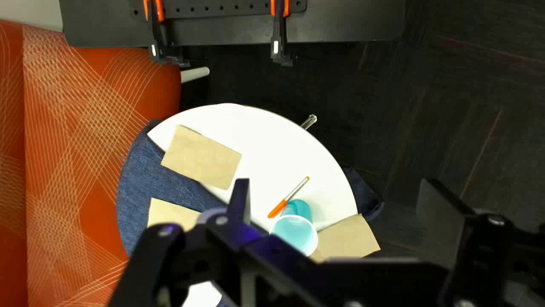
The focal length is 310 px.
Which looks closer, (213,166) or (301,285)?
(301,285)

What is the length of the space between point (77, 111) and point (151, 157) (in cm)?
49.2

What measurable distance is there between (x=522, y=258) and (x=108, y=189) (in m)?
1.200

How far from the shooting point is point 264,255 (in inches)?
3.51

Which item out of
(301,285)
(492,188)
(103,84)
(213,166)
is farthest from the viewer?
(492,188)

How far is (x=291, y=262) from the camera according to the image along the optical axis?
0.087 m

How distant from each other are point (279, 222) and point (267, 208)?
44 millimetres

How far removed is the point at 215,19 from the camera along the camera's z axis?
567 mm

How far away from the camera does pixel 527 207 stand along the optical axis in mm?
1467

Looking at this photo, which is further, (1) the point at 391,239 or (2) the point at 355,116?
(1) the point at 391,239

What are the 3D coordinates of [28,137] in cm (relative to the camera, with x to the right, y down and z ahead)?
(-85.7, -5.8, 108.8)

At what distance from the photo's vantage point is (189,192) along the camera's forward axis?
74.0cm

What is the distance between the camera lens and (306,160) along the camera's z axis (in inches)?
27.52

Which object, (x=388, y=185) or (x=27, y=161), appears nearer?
(x=27, y=161)

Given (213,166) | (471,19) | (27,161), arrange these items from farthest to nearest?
(471,19)
(27,161)
(213,166)

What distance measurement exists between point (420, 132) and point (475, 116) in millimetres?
235

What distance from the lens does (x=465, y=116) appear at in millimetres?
1396

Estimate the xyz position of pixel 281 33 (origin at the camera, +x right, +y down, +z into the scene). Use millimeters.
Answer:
(10, -208, 541)

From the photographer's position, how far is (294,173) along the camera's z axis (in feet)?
2.327

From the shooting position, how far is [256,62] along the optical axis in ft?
4.747

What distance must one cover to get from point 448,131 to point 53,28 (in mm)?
1675

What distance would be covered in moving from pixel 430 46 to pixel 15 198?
67.63 inches

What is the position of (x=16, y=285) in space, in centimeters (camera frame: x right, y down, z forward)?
(-99.3, 50.2, 120.1)
